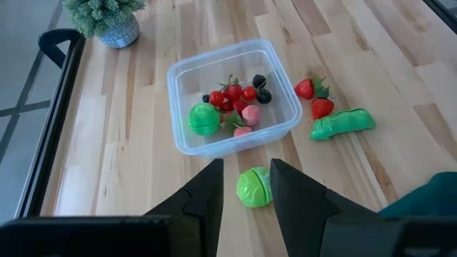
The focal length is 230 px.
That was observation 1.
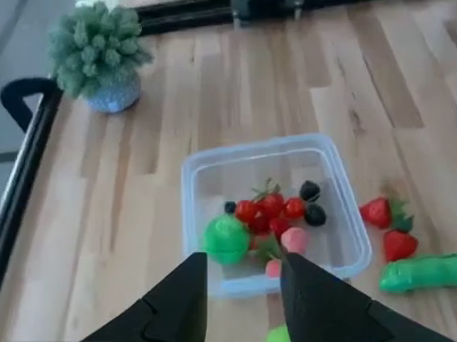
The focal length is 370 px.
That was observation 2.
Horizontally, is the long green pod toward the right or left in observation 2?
Right

